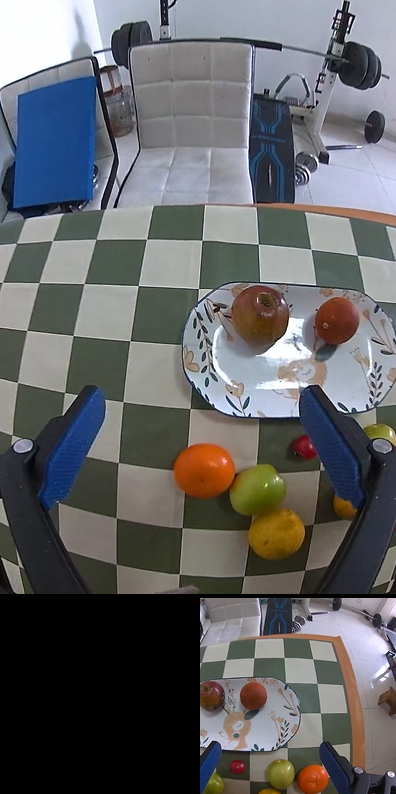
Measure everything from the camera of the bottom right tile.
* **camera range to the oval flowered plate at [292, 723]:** 10.3 inches
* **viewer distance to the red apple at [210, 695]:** 8.2 inches
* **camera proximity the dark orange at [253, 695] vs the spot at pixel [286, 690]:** the dark orange at [253, 695]
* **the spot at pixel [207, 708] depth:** 8.4 inches
